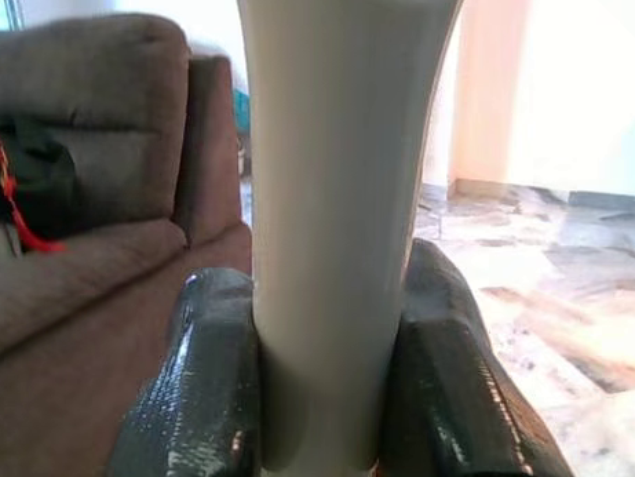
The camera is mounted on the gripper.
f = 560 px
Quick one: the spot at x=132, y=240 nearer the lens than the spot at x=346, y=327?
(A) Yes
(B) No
(B) No
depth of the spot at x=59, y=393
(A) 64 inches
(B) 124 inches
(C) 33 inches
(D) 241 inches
(C) 33 inches
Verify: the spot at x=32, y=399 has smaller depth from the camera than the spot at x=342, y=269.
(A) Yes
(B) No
(B) No
